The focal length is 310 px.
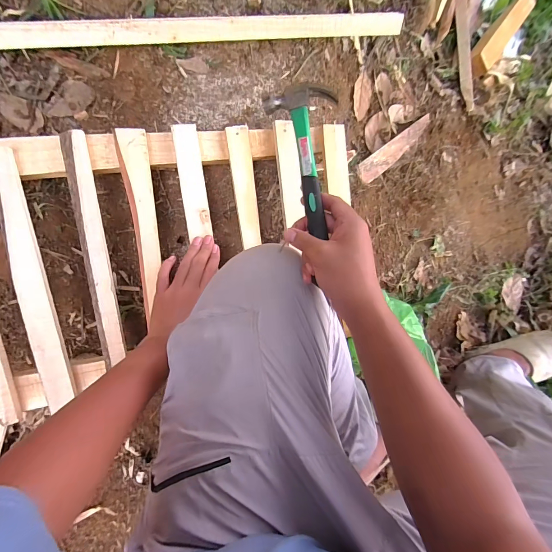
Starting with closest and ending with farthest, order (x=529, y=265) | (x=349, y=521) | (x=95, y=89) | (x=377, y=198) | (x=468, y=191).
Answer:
(x=349, y=521), (x=95, y=89), (x=377, y=198), (x=468, y=191), (x=529, y=265)

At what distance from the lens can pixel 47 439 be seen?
289mm

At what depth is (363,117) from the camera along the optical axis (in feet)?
2.403

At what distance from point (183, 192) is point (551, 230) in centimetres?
128.5

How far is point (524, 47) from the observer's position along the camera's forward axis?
968 millimetres

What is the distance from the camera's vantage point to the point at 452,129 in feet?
2.768

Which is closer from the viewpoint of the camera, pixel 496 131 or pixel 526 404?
pixel 526 404

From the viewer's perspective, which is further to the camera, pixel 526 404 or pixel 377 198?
pixel 377 198

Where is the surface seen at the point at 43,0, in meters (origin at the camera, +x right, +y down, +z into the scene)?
(-0.349, -0.415, 0.459)

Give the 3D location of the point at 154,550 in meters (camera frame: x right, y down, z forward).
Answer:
(-0.128, 0.290, 0.323)

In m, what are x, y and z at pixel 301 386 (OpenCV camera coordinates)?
(0.029, 0.128, 0.354)

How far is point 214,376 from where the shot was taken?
1.112 feet

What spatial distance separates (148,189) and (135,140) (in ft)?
0.243

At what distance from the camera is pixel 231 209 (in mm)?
543

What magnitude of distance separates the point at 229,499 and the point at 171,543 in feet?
0.242

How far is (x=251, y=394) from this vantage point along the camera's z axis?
1.108 ft

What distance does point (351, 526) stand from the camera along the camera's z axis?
1.045ft

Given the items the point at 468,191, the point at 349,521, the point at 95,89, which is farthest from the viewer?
the point at 468,191

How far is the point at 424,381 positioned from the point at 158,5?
2.163ft

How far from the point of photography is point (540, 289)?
3.313 feet

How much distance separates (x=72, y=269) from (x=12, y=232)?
13.2 cm

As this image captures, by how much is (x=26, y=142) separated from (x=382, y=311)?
536 mm
